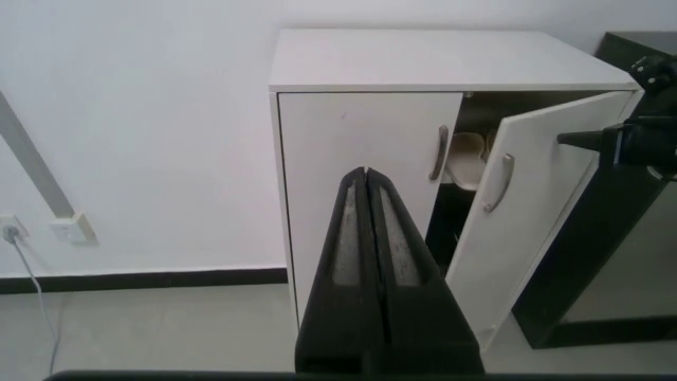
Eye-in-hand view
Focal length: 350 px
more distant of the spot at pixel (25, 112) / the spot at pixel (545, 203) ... The spot at pixel (25, 112).
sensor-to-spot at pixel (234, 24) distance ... 62.3 centimetres.
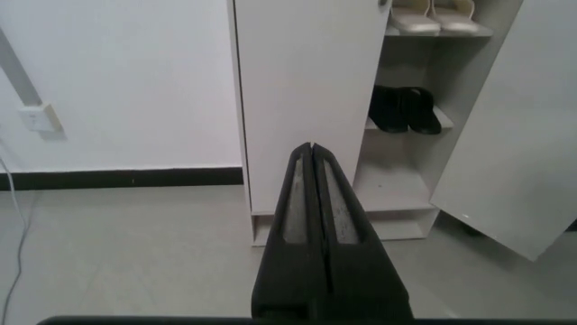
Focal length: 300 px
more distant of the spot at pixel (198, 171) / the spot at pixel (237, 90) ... The spot at pixel (198, 171).
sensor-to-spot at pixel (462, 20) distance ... 53.9 centimetres.
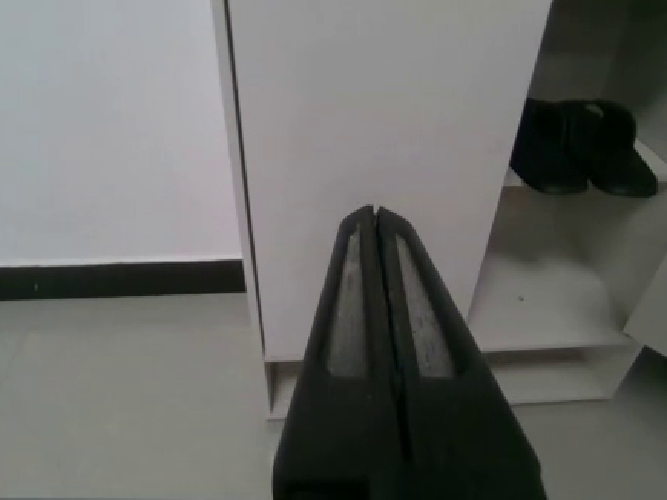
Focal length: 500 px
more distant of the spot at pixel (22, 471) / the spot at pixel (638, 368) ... The spot at pixel (638, 368).
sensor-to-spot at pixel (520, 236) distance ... 79.0 centimetres.
